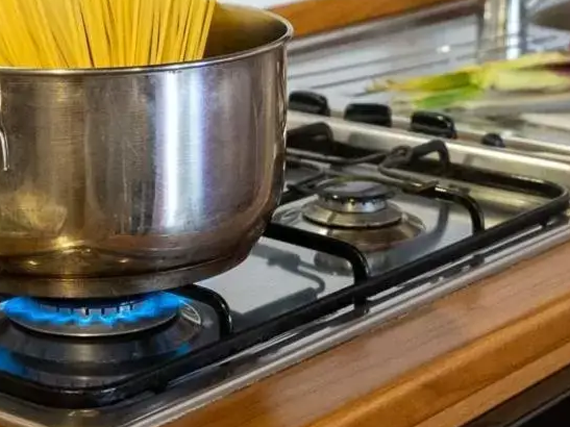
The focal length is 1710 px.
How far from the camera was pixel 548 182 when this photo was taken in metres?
1.24

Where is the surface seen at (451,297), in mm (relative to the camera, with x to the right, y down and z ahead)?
(101, 51, 1043)

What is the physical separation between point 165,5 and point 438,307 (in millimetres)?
243

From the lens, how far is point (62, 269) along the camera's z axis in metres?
0.88

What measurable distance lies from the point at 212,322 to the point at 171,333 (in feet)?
0.10

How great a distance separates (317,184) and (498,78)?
1.28 feet

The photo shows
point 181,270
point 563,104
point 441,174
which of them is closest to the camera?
point 181,270

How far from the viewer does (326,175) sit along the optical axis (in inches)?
50.0

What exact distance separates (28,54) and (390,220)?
330 millimetres

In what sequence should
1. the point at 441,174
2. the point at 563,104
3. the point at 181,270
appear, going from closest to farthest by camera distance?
1. the point at 181,270
2. the point at 441,174
3. the point at 563,104

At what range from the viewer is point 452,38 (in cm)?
185

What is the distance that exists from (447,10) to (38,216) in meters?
1.18

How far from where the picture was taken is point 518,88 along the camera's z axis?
5.11 feet

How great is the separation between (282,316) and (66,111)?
0.19 meters

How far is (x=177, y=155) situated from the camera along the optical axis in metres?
0.87

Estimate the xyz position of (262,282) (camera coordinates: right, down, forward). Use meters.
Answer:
(-0.01, 0.04, 1.07)

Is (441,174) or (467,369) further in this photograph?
(441,174)

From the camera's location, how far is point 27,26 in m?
0.95

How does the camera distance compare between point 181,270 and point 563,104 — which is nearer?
point 181,270

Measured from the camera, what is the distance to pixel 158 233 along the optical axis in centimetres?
88

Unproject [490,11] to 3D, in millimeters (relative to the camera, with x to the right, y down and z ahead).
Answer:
(225, -222, 1886)

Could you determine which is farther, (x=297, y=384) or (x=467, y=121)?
(x=467, y=121)

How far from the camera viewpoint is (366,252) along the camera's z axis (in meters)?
1.13
